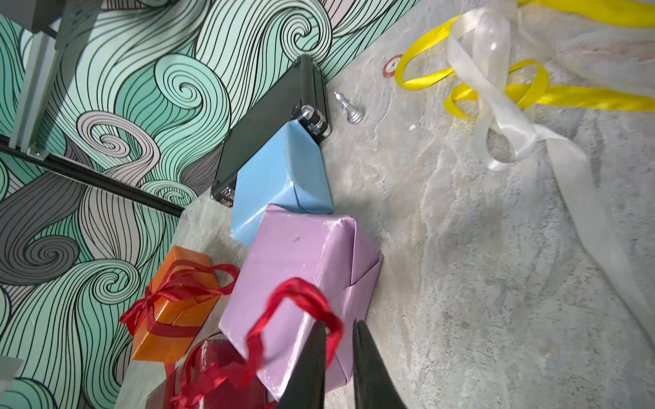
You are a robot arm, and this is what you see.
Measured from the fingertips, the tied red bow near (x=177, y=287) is 381mm away.
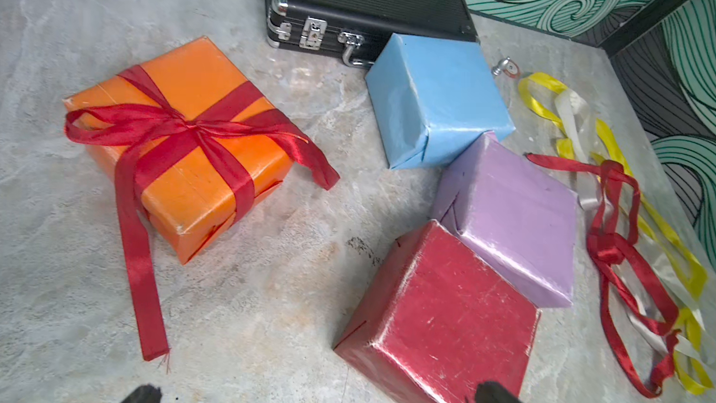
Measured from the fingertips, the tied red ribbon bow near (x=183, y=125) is 217mm away.
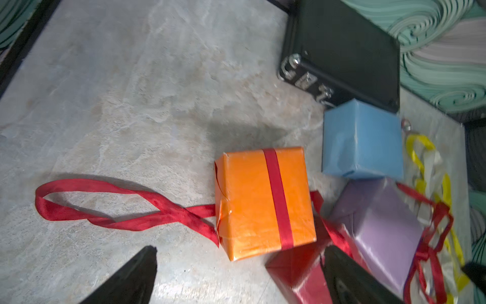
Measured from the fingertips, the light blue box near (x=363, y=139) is 333mm away.
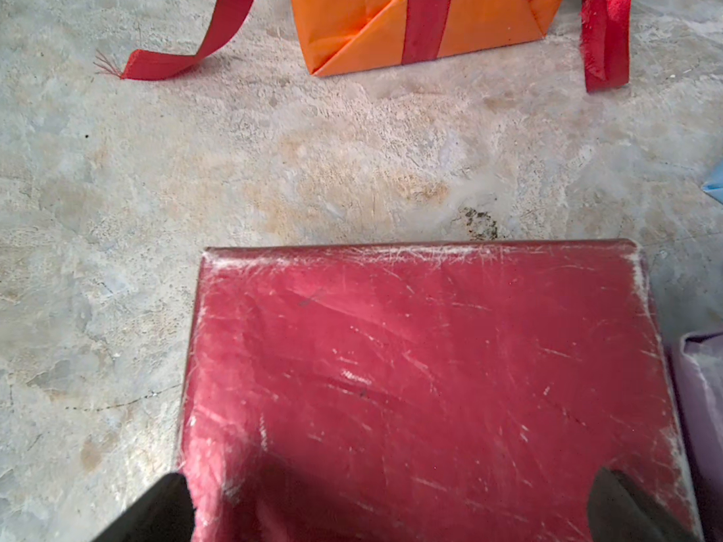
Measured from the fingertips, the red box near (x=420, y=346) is 37mm away.
